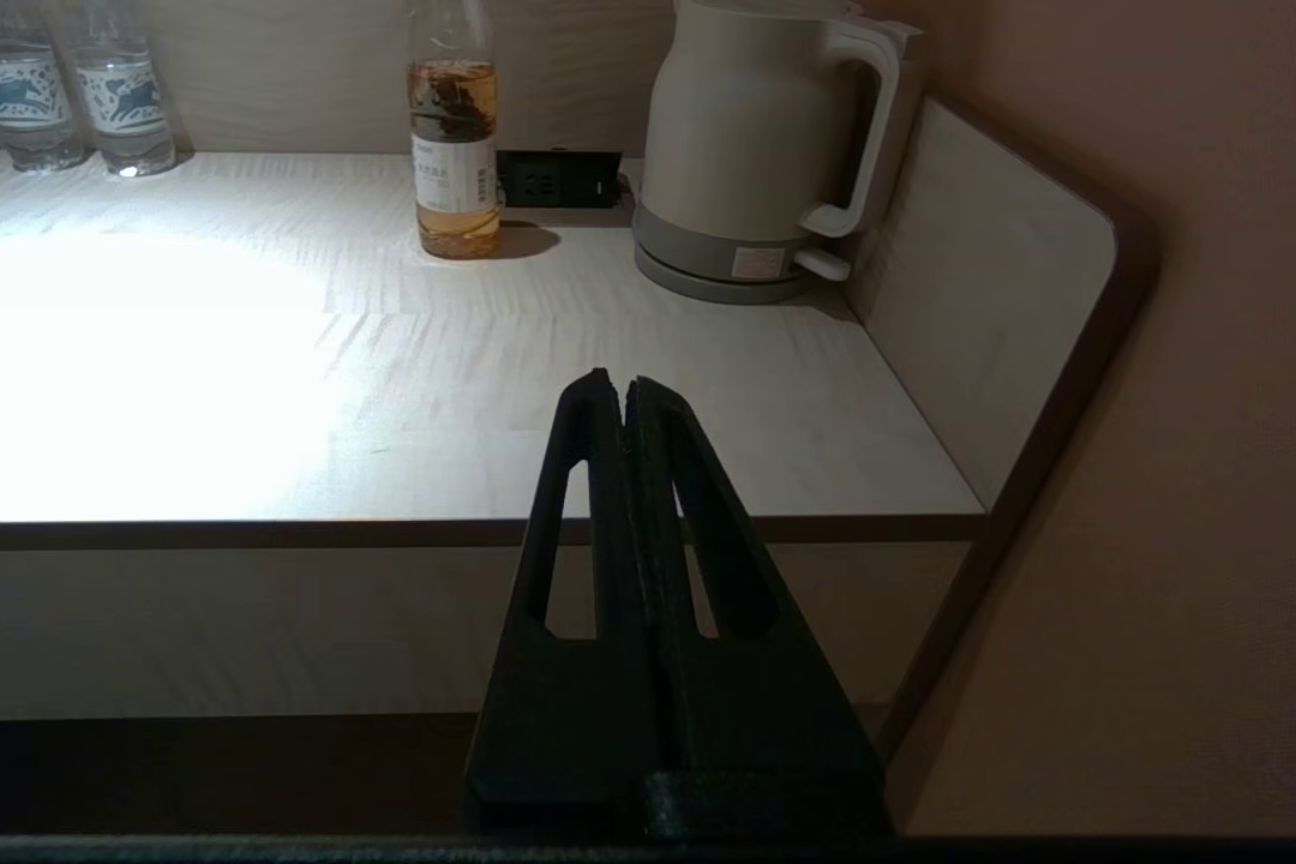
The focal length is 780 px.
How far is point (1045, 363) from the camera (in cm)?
36.3
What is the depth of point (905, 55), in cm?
42.8
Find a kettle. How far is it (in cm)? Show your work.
Pixel: (753, 109)
Opposite edges: (648, 130), (897, 169)
Apparent size = √((897 - 648)² + (169 - 130)²) = 252 px
Physical size ≈ 16.8 cm
Distance from the camera = focal length × physical size / apparent size = 780 × 16.8 / 252 = 52.0 cm
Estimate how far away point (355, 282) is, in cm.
56.0
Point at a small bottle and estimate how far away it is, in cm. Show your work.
Pixel: (118, 85)
Opposite edges: (82, 94), (154, 75)
Apparent size = √((154 - 82)² + (94 - 75)²) = 74 px
Physical size ≈ 6.3 cm
Distance from the camera = focal length × physical size / apparent size = 780 × 6.3 / 74 = 66.4 cm
